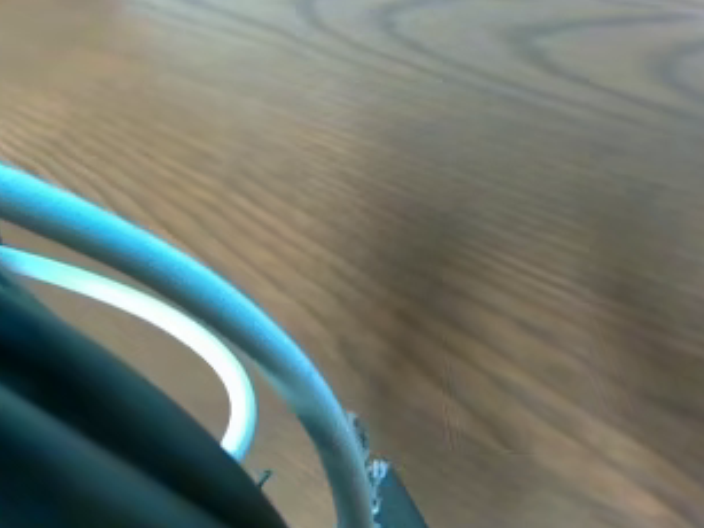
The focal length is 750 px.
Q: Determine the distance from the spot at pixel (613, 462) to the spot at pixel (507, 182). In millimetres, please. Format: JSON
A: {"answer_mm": 166}
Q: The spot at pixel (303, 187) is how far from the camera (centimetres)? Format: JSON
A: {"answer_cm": 46.5}
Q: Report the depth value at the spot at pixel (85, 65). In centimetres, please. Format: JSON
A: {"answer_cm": 65.9}
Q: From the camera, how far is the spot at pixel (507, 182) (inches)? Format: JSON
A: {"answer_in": 16.4}
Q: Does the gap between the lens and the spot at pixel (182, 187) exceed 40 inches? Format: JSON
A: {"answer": false}
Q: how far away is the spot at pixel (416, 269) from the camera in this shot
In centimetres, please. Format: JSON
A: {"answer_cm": 39.7}
